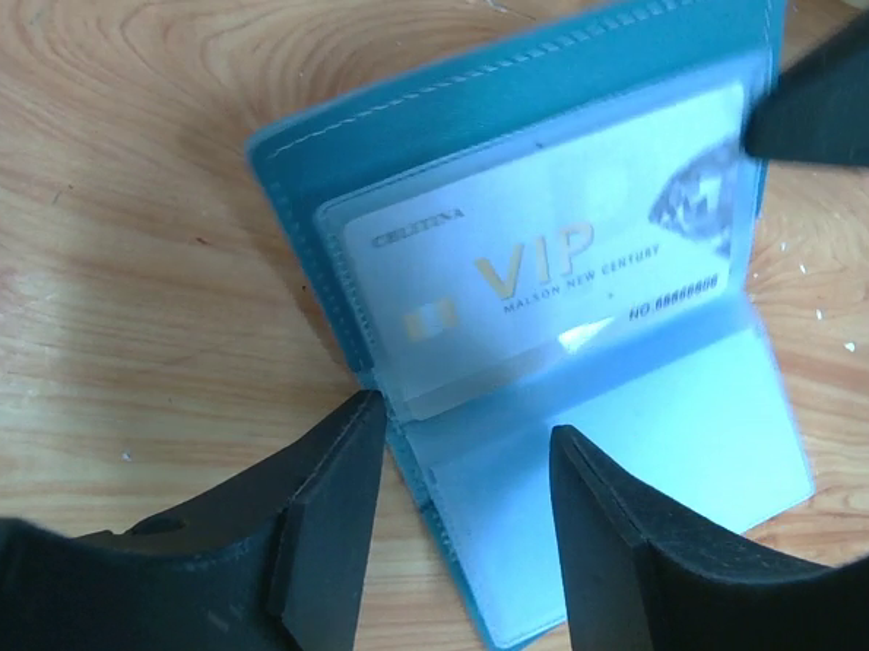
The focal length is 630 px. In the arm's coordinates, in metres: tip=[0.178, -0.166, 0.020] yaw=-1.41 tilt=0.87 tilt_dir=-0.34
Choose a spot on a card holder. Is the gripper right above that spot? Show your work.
Card holder: at (511, 193)
Where the gripper would land: (460, 434)
Gap right in the picture: about -0.001 m
Gap up in the picture: about 0.054 m
Picture right, in the arm's axes = (cos(yaw), sin(yaw)) = (cos(-1.41), sin(-1.41)) = (0.160, -0.987)
Picture up, in the arm's axes = (-sin(yaw), cos(yaw)) = (0.987, 0.160)
Move = gap right * picture right + gap up * picture up = -0.001 * (0.160, -0.987) + 0.054 * (0.987, 0.160) = (0.053, 0.010) m
Target = tip + move = (0.178, -0.166) + (0.053, 0.010) = (0.231, -0.156) m
Distance to move = sqrt(0.053^2 + 0.010^2) = 0.054 m
Lined up (within 0.02 m)? 0.054 >= 0.02, so no
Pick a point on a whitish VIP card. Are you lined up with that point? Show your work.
Whitish VIP card: at (516, 266)
Where the gripper would land: (460, 434)
Gap right in the picture: about 0.004 m
Gap up in the picture: about 0.040 m
Picture right, in the arm's axes = (cos(yaw), sin(yaw)) = (cos(-1.41), sin(-1.41)) = (0.160, -0.987)
Picture up, in the arm's axes = (-sin(yaw), cos(yaw)) = (0.987, 0.160)
Move = gap right * picture right + gap up * picture up = 0.004 * (0.160, -0.987) + 0.040 * (0.987, 0.160) = (0.040, 0.002) m
Target = tip + move = (0.178, -0.166) + (0.040, 0.002) = (0.218, -0.164) m
Distance to move = sqrt(0.040^2 + 0.002^2) = 0.040 m
Lined up (within 0.02 m)? 0.040 >= 0.02, so no
